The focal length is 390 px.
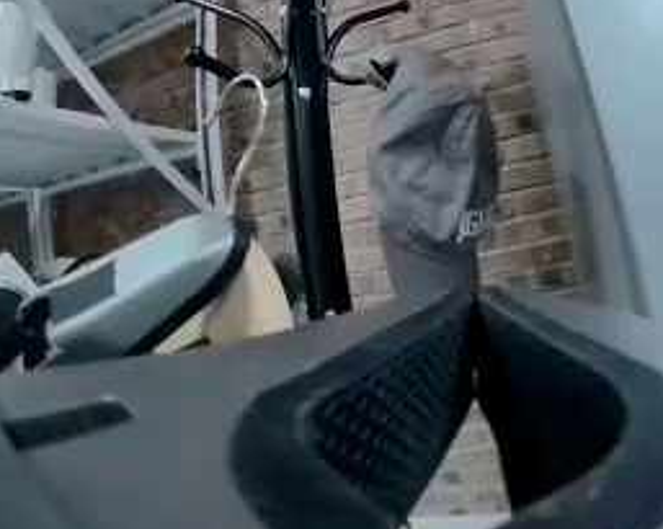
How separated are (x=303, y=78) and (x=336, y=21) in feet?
2.10

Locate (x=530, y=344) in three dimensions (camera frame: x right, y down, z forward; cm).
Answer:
(4.4, 2.1, 8.7)

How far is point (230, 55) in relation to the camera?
42.19 inches

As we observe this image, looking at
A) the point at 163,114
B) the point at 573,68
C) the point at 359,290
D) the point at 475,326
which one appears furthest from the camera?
the point at 163,114

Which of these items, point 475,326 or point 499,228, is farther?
point 499,228

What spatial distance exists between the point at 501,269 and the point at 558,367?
83.4cm

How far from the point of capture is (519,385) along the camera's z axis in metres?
0.10

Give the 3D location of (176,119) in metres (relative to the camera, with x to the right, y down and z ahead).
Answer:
(-0.500, -0.406, 1.204)

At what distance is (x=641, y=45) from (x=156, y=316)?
295mm

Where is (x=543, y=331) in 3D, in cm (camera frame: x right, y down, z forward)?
(4.5, 1.8, 8.4)

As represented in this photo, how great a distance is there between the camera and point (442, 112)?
12.39 inches

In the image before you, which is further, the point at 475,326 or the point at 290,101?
the point at 290,101

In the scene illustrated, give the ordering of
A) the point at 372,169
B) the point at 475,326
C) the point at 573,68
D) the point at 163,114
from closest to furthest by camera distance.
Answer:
the point at 475,326, the point at 573,68, the point at 372,169, the point at 163,114

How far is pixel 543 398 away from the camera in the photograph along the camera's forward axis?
0.282ft

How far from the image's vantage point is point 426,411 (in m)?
0.10

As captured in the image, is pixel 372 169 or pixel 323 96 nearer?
pixel 372 169

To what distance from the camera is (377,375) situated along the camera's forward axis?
0.08 m

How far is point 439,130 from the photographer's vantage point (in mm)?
326

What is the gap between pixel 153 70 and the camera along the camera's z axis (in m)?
1.23

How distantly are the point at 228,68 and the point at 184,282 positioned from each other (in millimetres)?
303

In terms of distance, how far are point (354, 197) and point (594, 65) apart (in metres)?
0.79

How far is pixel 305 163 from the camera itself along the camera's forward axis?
44.7 cm

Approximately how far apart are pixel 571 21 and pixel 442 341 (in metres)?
0.23
